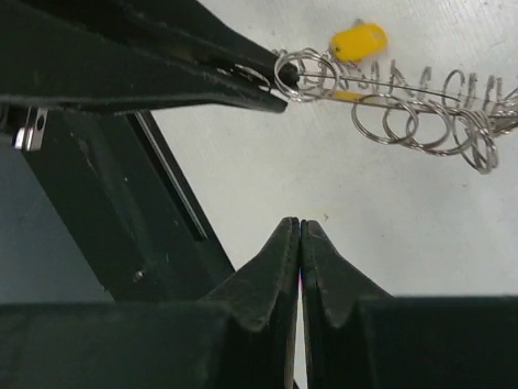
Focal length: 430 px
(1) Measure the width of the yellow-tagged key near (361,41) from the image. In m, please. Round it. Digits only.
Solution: 0.02
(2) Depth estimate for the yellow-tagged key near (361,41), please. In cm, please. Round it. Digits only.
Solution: 31
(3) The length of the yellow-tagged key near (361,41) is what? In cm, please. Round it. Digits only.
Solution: 4
